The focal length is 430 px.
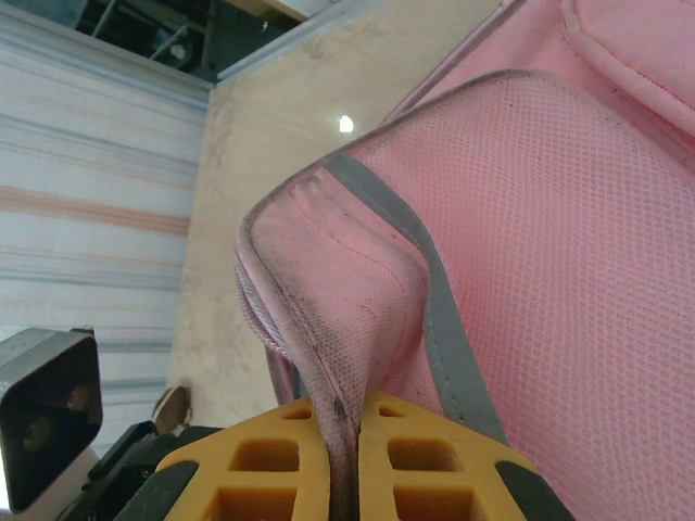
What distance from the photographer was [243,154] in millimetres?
610

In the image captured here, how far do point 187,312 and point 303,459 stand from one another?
0.702 metres

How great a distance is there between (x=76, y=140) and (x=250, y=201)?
32.8 centimetres

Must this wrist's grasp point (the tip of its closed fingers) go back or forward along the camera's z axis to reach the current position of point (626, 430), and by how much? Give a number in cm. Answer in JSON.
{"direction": "forward", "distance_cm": 3.5}

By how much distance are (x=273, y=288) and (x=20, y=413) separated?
9.8 centimetres

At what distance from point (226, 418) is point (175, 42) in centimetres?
326.1

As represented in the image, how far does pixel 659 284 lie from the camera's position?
0.137 meters

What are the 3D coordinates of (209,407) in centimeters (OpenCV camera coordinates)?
(-19.3, 21.3, 60.6)

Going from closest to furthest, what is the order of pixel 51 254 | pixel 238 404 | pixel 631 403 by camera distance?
pixel 631 403 → pixel 238 404 → pixel 51 254

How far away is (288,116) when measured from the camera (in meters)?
0.523

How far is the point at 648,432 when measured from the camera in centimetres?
12.6

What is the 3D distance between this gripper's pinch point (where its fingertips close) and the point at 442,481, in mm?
37

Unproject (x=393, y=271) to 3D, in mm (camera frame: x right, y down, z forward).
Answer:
(13, 4, 112)

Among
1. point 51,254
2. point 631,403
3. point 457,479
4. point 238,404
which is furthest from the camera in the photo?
point 51,254

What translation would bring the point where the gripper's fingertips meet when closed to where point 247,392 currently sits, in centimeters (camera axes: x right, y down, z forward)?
(-12.0, 13.1, 42.8)

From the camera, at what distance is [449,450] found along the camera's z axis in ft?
0.228

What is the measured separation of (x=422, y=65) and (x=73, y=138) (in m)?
0.581

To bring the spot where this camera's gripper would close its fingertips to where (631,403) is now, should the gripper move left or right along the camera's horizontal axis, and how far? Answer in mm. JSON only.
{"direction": "right", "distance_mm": 87}

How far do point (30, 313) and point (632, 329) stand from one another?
78.3cm

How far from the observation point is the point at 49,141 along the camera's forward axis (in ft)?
2.120

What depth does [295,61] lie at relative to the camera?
20.64 inches

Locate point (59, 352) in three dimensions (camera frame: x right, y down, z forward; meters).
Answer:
(-0.095, 0.031, 0.141)

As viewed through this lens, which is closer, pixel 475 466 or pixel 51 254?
pixel 475 466

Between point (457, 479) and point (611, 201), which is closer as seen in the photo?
point (457, 479)

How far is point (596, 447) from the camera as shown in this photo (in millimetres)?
131

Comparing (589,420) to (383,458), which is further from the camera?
(589,420)

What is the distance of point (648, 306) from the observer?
13.6 centimetres
